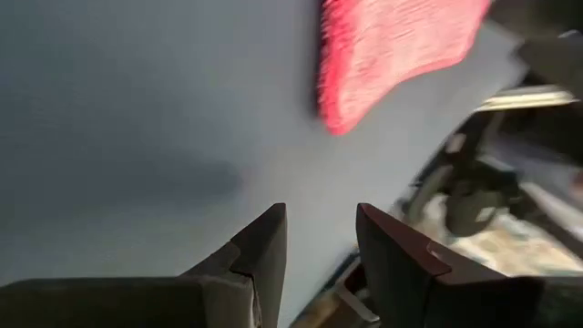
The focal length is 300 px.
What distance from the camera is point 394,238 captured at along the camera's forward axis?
76mm

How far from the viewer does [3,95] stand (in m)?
0.057

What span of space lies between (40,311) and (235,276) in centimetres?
3.0

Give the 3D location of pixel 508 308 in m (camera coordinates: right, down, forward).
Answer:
(0.029, 0.019, 0.040)

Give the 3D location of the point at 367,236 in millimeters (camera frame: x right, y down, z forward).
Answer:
(23, 22, 92)

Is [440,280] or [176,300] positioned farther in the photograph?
[440,280]

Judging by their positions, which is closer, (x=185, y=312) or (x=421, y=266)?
(x=185, y=312)

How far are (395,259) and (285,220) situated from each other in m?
0.036

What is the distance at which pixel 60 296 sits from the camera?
0.036m

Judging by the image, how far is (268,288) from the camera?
0.239ft

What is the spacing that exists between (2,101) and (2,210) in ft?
0.087

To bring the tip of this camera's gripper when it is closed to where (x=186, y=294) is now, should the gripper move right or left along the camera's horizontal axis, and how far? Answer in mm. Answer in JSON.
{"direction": "left", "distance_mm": 23}

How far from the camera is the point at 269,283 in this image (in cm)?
7.4

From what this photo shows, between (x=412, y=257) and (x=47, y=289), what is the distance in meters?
0.065

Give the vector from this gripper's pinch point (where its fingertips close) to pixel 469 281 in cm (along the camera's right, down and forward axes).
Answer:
(2.0, 0.1, -5.9)

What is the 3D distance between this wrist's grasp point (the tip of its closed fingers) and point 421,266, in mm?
50

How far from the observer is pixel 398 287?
7.2 cm

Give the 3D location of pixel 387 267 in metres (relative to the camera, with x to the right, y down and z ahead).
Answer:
(0.025, 0.027, 0.078)

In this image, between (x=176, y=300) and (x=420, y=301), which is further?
(x=420, y=301)

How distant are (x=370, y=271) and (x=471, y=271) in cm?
3.6

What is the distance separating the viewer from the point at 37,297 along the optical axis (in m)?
0.036

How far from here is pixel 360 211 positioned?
102 mm

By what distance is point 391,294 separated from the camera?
0.252ft

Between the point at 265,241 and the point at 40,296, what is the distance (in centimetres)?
4.6
